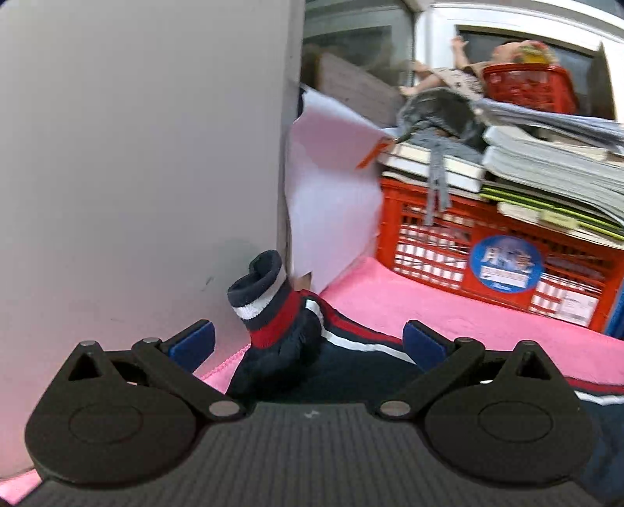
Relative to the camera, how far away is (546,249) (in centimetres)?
26.9

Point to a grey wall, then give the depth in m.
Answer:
[137,137], 0.127 m

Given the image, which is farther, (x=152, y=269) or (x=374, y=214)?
(x=374, y=214)

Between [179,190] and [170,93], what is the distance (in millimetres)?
58

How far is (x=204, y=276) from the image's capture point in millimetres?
191

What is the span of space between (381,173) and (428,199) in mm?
81

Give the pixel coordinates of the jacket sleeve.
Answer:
(281, 312)

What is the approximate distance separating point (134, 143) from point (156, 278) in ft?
0.266

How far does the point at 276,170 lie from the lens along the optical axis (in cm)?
22.0

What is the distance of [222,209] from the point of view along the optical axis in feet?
0.621

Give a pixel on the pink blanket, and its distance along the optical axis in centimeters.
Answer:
[429,308], 31.1 centimeters

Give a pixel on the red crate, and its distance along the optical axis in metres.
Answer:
[488,257], 0.320 metres

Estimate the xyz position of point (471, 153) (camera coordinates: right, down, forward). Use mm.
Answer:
(185, -117, 288)

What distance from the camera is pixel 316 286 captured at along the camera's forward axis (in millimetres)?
308

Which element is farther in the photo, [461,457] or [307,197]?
[307,197]

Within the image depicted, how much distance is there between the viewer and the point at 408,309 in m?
0.310

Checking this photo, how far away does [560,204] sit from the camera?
0.221 meters

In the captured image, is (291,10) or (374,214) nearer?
(291,10)

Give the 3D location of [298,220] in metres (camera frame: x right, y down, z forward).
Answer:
(-0.012, -0.031, 0.261)

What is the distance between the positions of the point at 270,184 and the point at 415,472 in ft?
0.685

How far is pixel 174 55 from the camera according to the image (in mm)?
124
